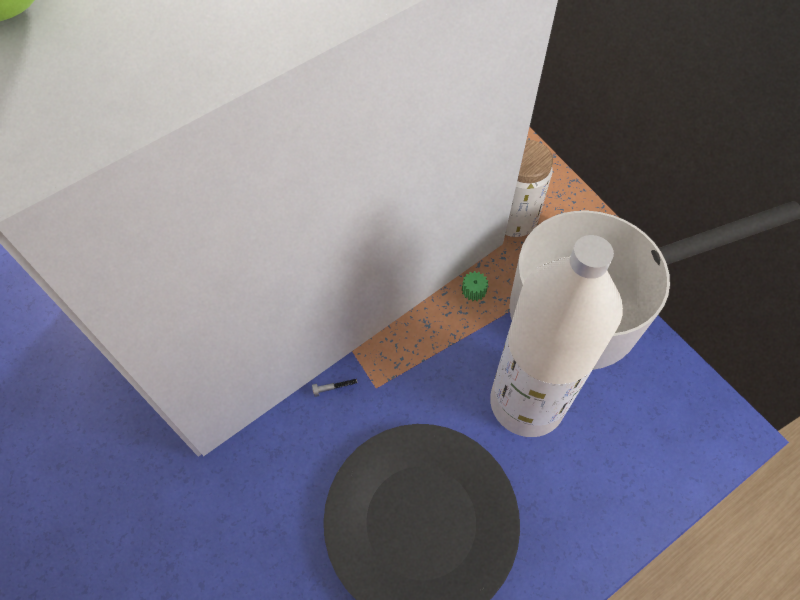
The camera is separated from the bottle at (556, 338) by 54.5 cm.
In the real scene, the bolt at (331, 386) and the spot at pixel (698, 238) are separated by 45.9 cm, point to point.
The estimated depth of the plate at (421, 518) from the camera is 69.8 cm.
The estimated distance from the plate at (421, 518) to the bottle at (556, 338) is 27.5 cm.
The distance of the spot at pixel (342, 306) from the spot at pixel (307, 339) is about 5.2 cm.
